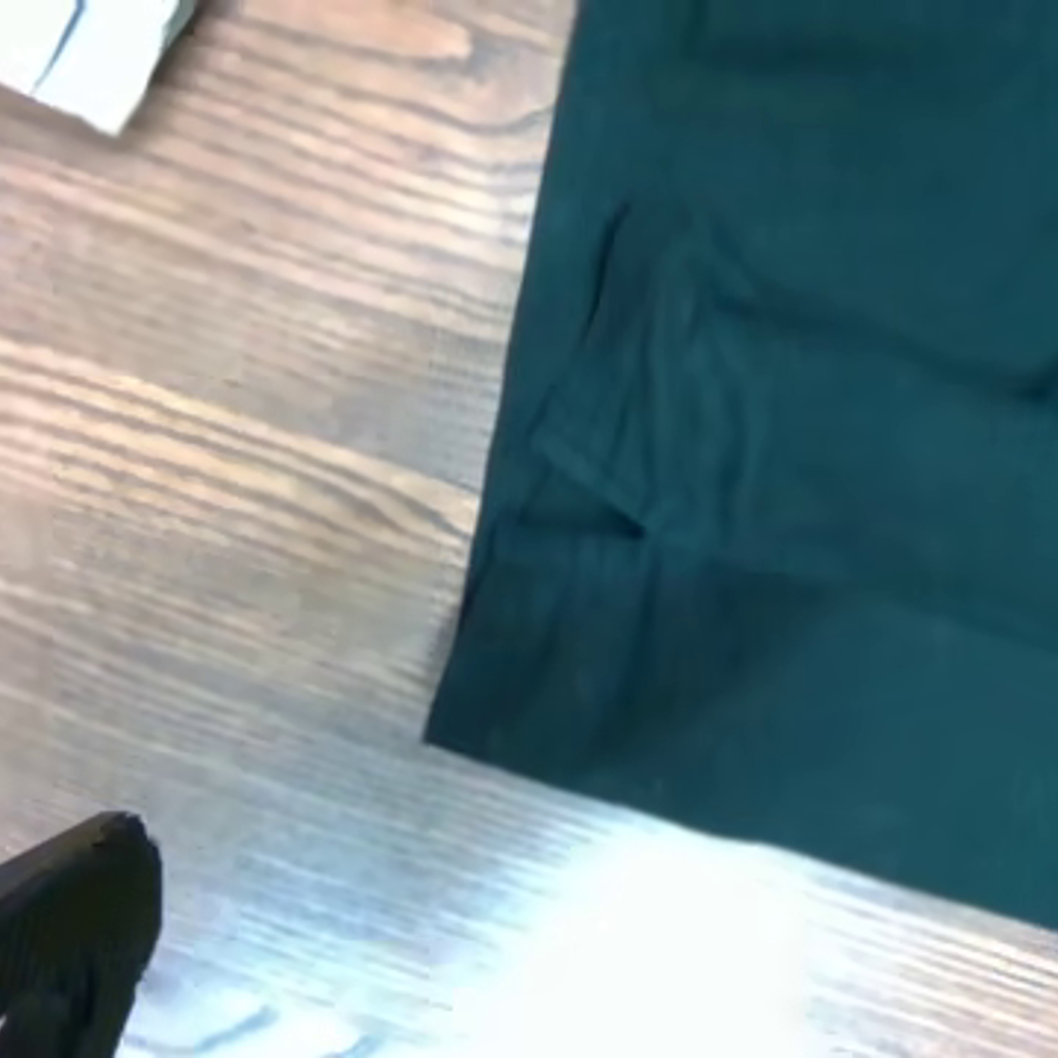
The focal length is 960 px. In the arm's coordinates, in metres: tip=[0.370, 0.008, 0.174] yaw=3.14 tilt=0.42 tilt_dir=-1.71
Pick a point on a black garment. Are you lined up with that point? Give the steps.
Black garment: at (1018, 542)
Going straight down, the gripper lands at: (577, 625)
Gap right in the picture ~ 0.130 m
Gap up in the picture ~ 0.025 m
Picture right, in the arm's axes = (cos(yaw), sin(yaw)) = (cos(3.14), sin(3.14)) = (-1.000, 0.002)
Picture up, in the arm's axes = (-sin(yaw), cos(yaw)) = (-0.002, -1.000)
Move = gap right * picture right + gap up * picture up = 0.130 * (-1.000, 0.002) + 0.025 * (-0.002, -1.000) = (-0.130, -0.025) m
New position = tip + move = (0.370, 0.008) + (-0.130, -0.025) = (0.240, -0.017) m
Distance to move = sqrt((-0.130)**2 + (-0.025)**2) = 0.132 m
Lined up (within 0.02 m)? 0.132 >= 0.02, so no
